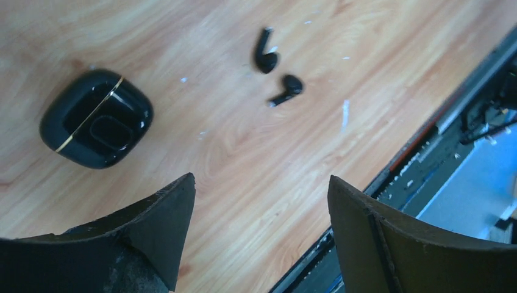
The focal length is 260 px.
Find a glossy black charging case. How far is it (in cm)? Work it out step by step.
Pixel: (97, 117)
Opposite edges: (66, 157), (128, 82)
Size in pixels = √((128 − 66)² + (157 − 82)²) = 97 px
Actual size ≈ 5.1 cm
Distance = focal length × actual size / size in pixels = 260 × 5.1 / 97 = 13.7 cm
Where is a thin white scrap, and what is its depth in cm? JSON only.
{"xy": [347, 102], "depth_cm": 25.9}
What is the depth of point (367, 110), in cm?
27.8
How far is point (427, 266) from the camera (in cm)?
6.1
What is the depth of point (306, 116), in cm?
23.9
